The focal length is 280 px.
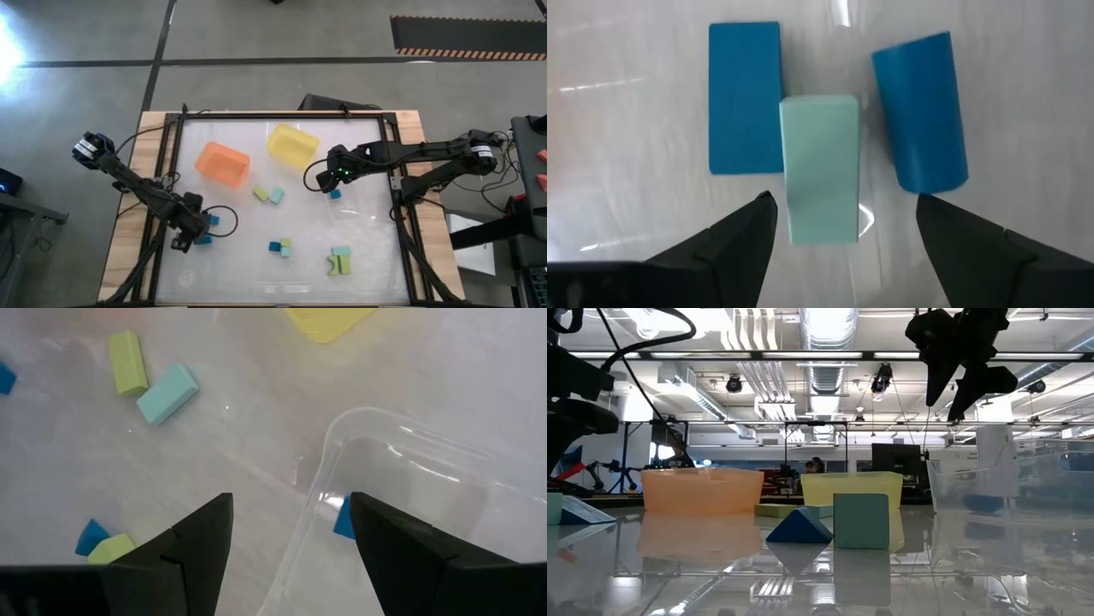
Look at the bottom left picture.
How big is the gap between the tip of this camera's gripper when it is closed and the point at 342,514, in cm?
13.1

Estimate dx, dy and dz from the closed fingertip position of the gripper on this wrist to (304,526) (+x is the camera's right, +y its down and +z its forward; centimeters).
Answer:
(1.8, 4.1, 14.8)

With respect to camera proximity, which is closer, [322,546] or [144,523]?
[322,546]

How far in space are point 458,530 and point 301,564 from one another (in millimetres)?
134

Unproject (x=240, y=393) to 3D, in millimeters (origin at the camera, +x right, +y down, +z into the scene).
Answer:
(-32, -66, 270)

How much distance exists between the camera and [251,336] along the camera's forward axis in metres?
0.264

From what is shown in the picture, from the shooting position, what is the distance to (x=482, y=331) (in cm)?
21.3

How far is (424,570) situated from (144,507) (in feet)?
0.977

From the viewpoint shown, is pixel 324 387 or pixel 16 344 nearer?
pixel 324 387

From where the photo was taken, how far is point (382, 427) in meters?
0.236

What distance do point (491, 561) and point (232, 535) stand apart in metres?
0.240

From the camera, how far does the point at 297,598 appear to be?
0.261m

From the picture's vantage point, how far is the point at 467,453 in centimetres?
21.9

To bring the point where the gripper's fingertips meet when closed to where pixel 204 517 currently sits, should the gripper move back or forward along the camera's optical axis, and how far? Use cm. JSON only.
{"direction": "back", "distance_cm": 2.7}

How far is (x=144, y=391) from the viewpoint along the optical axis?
11.71 inches

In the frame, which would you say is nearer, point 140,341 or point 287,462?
point 287,462

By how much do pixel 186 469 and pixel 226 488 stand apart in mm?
48

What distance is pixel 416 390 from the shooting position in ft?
0.748

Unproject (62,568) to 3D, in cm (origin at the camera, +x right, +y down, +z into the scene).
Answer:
(-2.7, 1.4, 3.5)

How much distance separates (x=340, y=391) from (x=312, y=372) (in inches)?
1.18

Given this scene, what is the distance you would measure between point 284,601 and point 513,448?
0.231 m

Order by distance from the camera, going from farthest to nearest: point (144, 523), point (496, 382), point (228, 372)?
point (144, 523), point (228, 372), point (496, 382)

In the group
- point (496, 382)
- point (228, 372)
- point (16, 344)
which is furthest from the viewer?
point (16, 344)

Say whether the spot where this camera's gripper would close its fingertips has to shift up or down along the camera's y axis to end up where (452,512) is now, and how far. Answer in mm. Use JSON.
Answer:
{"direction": "down", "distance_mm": 23}

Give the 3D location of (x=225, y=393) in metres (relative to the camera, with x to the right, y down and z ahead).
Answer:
(-0.046, -0.068, 0.274)

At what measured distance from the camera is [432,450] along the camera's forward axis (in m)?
0.226

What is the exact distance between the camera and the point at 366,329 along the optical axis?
23.6 cm
